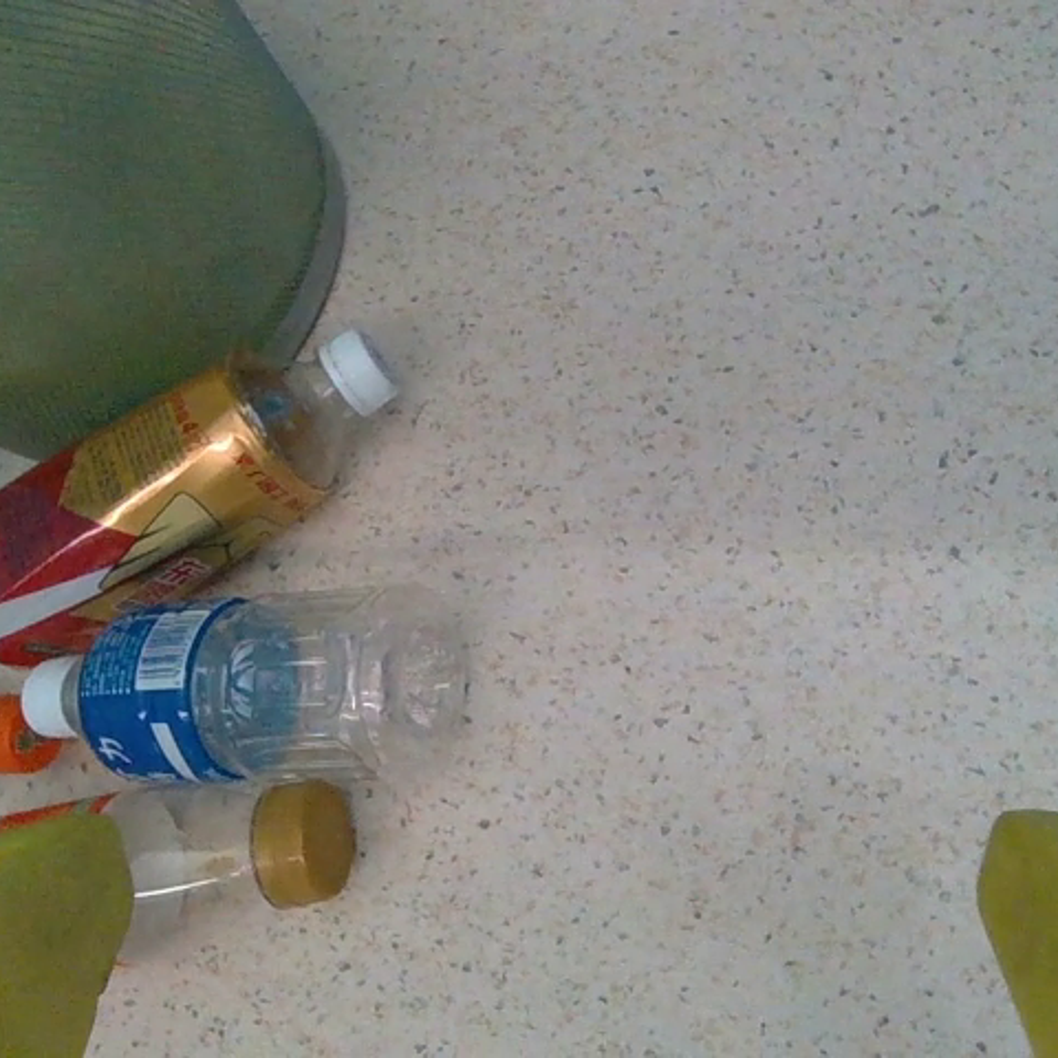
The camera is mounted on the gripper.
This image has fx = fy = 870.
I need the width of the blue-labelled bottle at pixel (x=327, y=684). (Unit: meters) 0.058 m or so.
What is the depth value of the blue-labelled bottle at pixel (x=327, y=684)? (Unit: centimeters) 25.8 cm, roughly.
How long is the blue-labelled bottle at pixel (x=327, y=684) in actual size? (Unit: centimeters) It measures roughly 16.2 cm.
